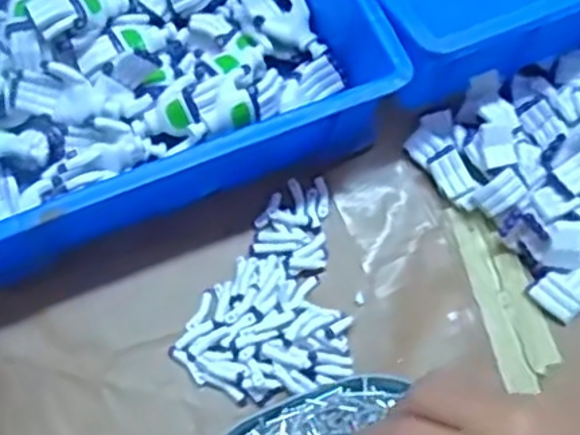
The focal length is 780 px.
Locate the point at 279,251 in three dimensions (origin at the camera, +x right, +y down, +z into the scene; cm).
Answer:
(-0.7, 1.8, 43.0)

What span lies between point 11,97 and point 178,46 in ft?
0.334

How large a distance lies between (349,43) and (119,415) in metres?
0.244

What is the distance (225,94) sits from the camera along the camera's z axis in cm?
41.8

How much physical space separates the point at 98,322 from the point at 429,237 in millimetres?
189

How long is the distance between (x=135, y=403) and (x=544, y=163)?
0.841 feet

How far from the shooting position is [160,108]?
1.401ft

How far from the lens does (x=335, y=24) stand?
1.514 feet

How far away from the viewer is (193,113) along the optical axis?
422 millimetres

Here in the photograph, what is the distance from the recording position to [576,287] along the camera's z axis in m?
0.445

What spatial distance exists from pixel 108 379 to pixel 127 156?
4.74 inches

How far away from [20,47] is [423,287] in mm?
258

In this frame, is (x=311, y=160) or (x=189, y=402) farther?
(x=311, y=160)

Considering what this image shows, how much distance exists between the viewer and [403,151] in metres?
0.469

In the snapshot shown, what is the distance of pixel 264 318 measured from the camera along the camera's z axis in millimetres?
410

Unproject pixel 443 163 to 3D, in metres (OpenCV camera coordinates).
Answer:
(0.083, -0.029, 0.457)

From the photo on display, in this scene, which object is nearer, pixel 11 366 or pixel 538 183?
pixel 11 366

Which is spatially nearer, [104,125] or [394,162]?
[104,125]

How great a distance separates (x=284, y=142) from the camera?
415mm

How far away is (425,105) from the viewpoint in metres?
0.472

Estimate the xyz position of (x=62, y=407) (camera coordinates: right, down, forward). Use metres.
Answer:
(-0.118, 0.098, 0.387)
